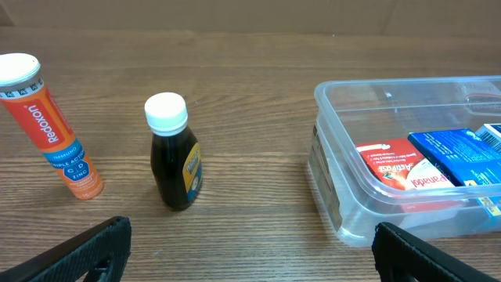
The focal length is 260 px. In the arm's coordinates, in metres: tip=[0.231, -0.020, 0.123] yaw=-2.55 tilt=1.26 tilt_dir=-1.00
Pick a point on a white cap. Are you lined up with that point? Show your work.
White cap: at (164, 105)
Spot straight below the gripper: below the picture
Gap right in the picture: about -0.060 m
Gap up in the picture: about 0.106 m
Picture right, in the arm's axes = (cos(yaw), sin(yaw)) = (cos(-2.55), sin(-2.55)) = (-0.830, -0.558)
Picture up, in the arm's axes = (-sin(yaw), cos(yaw)) = (0.558, -0.830)
Move = gap right * picture right + gap up * picture up = -0.060 * (-0.830, -0.558) + 0.106 * (0.558, -0.830) = (0.109, -0.054) m
Target = tip + move = (0.231, -0.020) + (0.109, -0.054) = (0.340, -0.074) m
Length of the move = sqrt(0.109^2 + (-0.054)^2) = 0.122 m
Lined up (within 0.02 m)? 0.122 >= 0.02, so no
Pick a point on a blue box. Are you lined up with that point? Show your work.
Blue box: at (463, 157)
Spot straight below the gripper: below the picture
Gap right in the picture: about 0.234 m
Gap up in the picture: about 0.137 m
Picture right, in the arm's axes = (cos(yaw), sin(yaw)) = (cos(-2.55), sin(-2.55)) = (-0.830, -0.558)
Picture up, in the arm's axes = (-sin(yaw), cos(yaw)) = (0.558, -0.830)
Move = gap right * picture right + gap up * picture up = 0.234 * (-0.830, -0.558) + 0.137 * (0.558, -0.830) = (-0.118, -0.244) m
Target = tip + move = (0.231, -0.020) + (-0.118, -0.244) = (0.113, -0.264) m
Length of the move = sqrt((-0.118)^2 + (-0.244)^2) = 0.271 m
Lined up (within 0.02 m)? 0.271 >= 0.02, so no
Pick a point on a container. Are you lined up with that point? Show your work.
Container: at (373, 110)
Spot straight below the gripper: below the picture
Gap right in the picture: about 0.138 m
Gap up in the picture: about 0.177 m
Picture right, in the arm's axes = (cos(yaw), sin(yaw)) = (cos(-2.55), sin(-2.55)) = (-0.830, -0.558)
Picture up, in the arm's axes = (-sin(yaw), cos(yaw)) = (0.558, -0.830)
Move = gap right * picture right + gap up * picture up = 0.138 * (-0.830, -0.558) + 0.177 * (0.558, -0.830) = (-0.016, -0.224) m
Target = tip + move = (0.231, -0.020) + (-0.016, -0.224) = (0.215, -0.244) m
Length of the move = sqrt((-0.016)^2 + (-0.224)^2) = 0.225 m
Lined up (within 0.02 m)? 0.225 >= 0.02, so no
